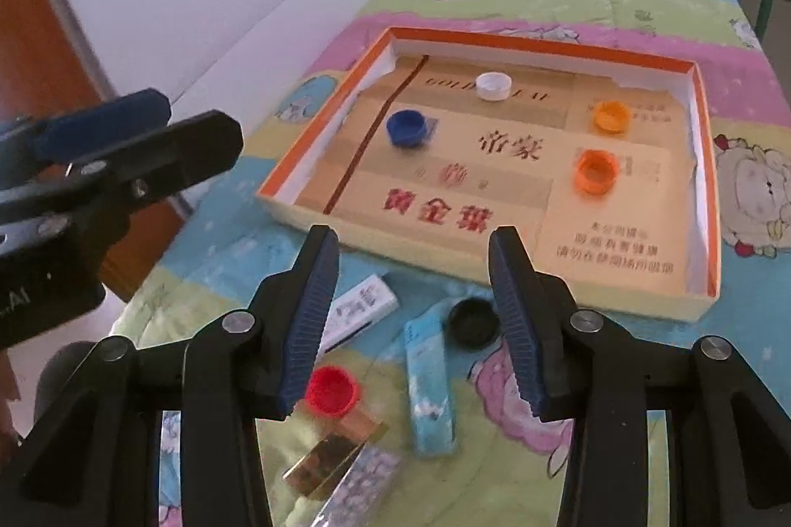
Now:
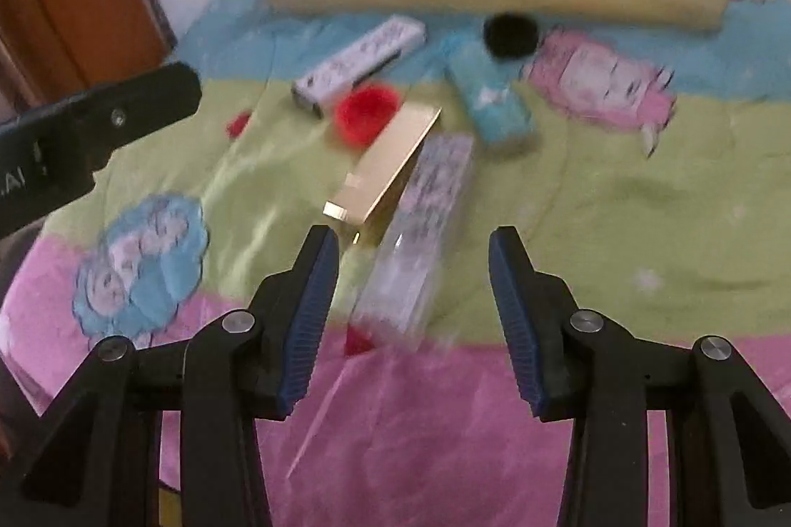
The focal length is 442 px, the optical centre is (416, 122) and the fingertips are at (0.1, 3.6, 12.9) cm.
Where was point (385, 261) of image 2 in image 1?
out of view
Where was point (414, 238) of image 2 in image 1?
[336, 523]
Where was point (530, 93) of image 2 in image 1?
[472, 397]
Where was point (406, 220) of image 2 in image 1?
[334, 509]
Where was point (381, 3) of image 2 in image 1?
[366, 249]
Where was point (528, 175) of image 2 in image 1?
[440, 479]
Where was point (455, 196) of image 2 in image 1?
[371, 502]
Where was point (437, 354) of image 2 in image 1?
out of view
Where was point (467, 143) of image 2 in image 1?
[392, 461]
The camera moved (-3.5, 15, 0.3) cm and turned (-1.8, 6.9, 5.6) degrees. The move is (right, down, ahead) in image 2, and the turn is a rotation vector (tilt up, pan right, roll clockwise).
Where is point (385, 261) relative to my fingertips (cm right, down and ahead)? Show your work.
Match in image 1: out of view, so can't triangulate
Depth by eye ≈ 13.6 cm
Right of the camera ≈ -1.0 cm
Down from the camera ≈ 4.5 cm
From the fingertips = (right, down, depth) - fingertips = (-1.0, 4.5, 13.6) - (0.1, 3.6, 12.9) = (-1.1, 0.9, 0.7) cm
Would the fingertips close on that exact spot? yes
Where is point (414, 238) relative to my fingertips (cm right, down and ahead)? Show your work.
Match in image 1: (336, 523)
Lens distortion: too large to triangulate
Depth by eye ≈ 14.0 cm
Right of the camera = (x - centre x) · depth / focal length = (414 - 416) · 14.0 / 442 = -0.1 cm
Down from the camera = (y - centre y) · depth / focal length = (238 - 122) · 14.0 / 442 = 3.7 cm
From the fingertips = (right, down, depth) - fingertips = (-0.1, 3.7, 14.0) - (0.1, 3.6, 12.9) = (-0.2, 0.1, 1.1) cm
Would the fingertips close on that exact spot? maybe
